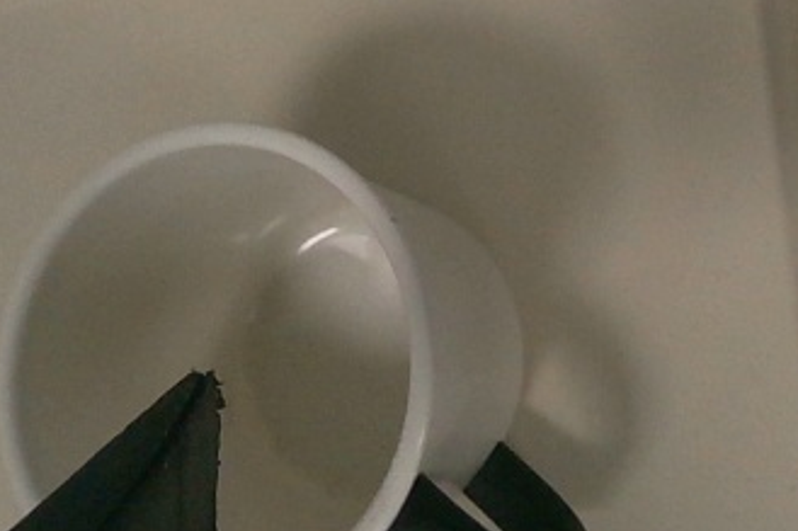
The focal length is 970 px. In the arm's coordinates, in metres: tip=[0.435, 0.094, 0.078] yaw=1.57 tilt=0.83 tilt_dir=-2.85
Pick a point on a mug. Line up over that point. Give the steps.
Mug: pixel (241, 355)
Going straight down, the gripper lands at: (704, 402)
Offset right in the picture: about -0.127 m
Offset up in the picture: about 0.012 m
Picture right, in the arm's axes = (cos(yaw), sin(yaw)) = (cos(1.57), sin(1.57)) = (0.001, 1.000)
Picture up, in the arm's axes = (-sin(yaw), cos(yaw)) = (-1.000, 0.001)
Move = offset right * picture right + offset up * picture up = -0.127 * (0.001, 1.000) + 0.012 * (-1.000, 0.001) = (-0.012, -0.127) m
Target = tip + move = (0.435, 0.094) + (-0.012, -0.127) = (0.423, -0.033) m
Distance to move = sqrt((-0.012)^2 + (-0.127)^2) = 0.128 m
Lined up before the move (within 0.02 m)? 0.128 >= 0.02, so no
